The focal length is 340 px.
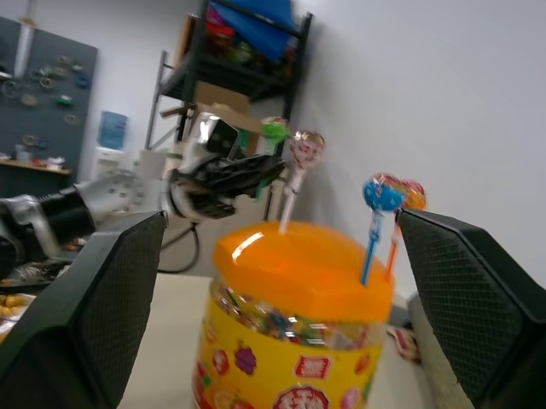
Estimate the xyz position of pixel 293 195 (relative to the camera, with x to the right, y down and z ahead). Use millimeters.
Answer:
(19, -6, 254)

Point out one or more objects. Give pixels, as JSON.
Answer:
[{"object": "shelf", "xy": [230, 68]}]

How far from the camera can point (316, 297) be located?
0.740 ft

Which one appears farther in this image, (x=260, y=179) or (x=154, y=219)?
(x=260, y=179)

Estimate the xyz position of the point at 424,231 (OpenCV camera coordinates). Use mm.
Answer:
(41, 7, 87)

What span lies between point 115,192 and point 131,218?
0.30m

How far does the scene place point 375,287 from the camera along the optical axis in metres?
0.24

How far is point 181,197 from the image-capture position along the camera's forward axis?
36.0 centimetres

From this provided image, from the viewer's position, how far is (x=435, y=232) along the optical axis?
8.1cm

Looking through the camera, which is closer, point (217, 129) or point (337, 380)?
point (337, 380)

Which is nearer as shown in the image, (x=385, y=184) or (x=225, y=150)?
(x=385, y=184)

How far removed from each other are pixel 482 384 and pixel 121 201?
35.9 centimetres

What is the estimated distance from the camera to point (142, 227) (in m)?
0.08

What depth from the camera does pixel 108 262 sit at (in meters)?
0.07

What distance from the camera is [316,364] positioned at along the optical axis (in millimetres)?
225

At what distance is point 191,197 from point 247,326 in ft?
0.56

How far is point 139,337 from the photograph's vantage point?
0.262 ft

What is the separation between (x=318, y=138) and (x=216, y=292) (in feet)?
0.47
